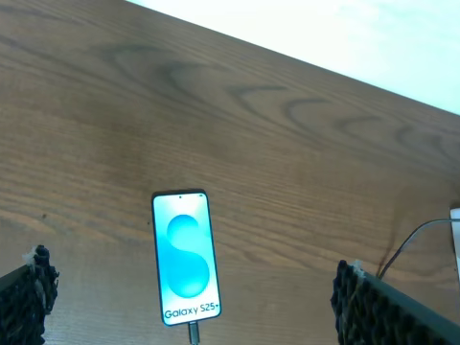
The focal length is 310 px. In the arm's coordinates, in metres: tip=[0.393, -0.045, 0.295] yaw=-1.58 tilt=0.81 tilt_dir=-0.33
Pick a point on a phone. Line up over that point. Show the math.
Phone: at (189, 288)
Going straight down, the gripper lands at: (115, 272)
Error right in the picture ≈ 0.089 m
Error up in the picture ≈ -0.018 m
Picture right, in the arm's axes = (cos(yaw), sin(yaw)) = (cos(-1.58), sin(-1.58)) = (-0.009, -1.000)
Picture up, in the arm's axes = (-sin(yaw), cos(yaw)) = (1.000, -0.009)
Move = error right × picture right + error up × picture up = 0.089 × (-0.009, -1.000) + (-0.018) × (1.000, -0.009) = (-0.019, -0.089) m
Target = tip + move = (0.393, -0.045) + (-0.019, -0.089) = (0.374, -0.134) m
Distance to move = √((-0.019)² + (-0.089)²) = 0.091 m
Lined up already (within 0.02 m)? 0.091 ≥ 0.02, so no
